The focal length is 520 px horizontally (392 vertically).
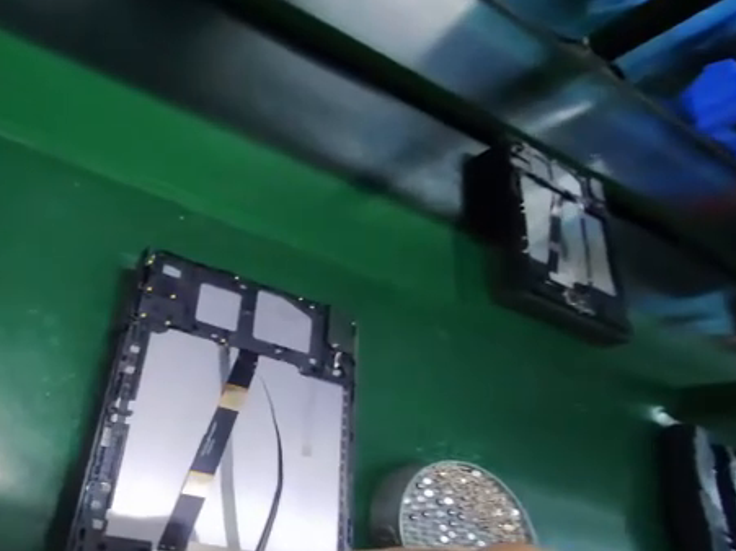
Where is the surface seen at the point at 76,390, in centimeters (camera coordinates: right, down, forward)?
(-12.5, 6.8, 22.3)

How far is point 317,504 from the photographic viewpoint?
0.893ft

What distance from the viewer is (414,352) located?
44.5 centimetres

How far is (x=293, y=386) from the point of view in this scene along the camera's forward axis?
30.2 cm

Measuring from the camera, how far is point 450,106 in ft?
2.289

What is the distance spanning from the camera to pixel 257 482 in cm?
26.1

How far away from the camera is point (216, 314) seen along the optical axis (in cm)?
29.0

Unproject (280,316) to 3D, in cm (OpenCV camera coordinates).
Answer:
(-4.2, 2.8, 32.5)

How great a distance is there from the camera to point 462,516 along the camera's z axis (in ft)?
1.200

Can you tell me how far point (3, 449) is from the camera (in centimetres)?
18.0

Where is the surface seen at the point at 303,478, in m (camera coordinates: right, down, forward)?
(-0.021, 0.137, 0.275)

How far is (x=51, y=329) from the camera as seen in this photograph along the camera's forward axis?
0.236 meters
